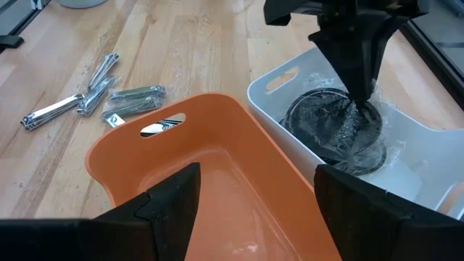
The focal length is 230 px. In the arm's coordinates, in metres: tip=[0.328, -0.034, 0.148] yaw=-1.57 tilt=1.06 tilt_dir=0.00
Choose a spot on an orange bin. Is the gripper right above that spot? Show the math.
Orange bin: at (130, 148)
Where the gripper would land: (244, 247)
Offset right in the image ≈ -0.110 m
Offset up in the image ≈ 0.074 m
Image right, in the arm's axes = (cos(yaw), sin(yaw)) = (cos(-1.57), sin(-1.57)) = (0.001, -1.000)
Image up, in the arm's axes = (-sin(yaw), cos(yaw)) = (1.000, 0.001)
Move = offset right × image right + offset up × image up = -0.110 × (0.001, -1.000) + 0.074 × (1.000, 0.001) = (0.074, 0.110) m
Goal = tip + move = (0.328, -0.034) + (0.074, 0.110) = (0.402, 0.076) m
Distance to move = √(0.074² + 0.110²) = 0.133 m
Lined up (within 0.02 m)? 0.133 ≥ 0.02, so no
